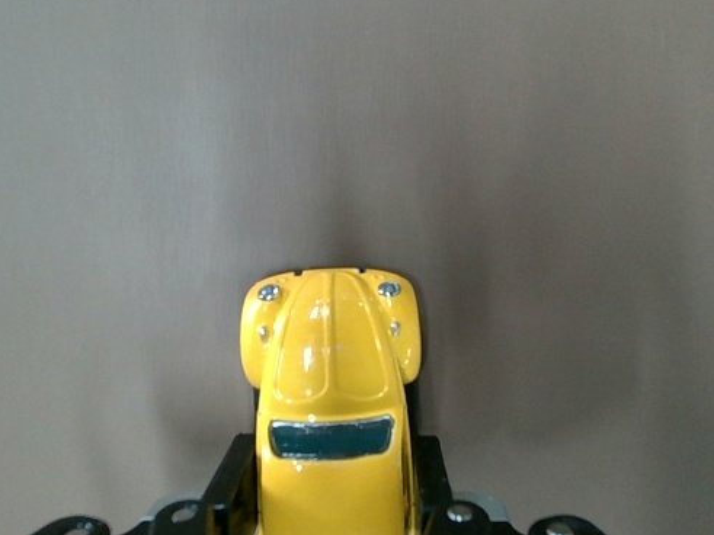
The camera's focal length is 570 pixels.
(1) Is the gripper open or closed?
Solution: The gripper is closed around a yellow toy car.
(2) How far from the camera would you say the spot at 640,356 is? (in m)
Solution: Approximately 0.163 m.
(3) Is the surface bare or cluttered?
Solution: The grey surface ahead is bare.
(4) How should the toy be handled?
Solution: Grip its sides gently to avoid scratches.
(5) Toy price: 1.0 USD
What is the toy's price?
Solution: 1.0 USD
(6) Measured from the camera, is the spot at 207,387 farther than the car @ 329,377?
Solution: yes
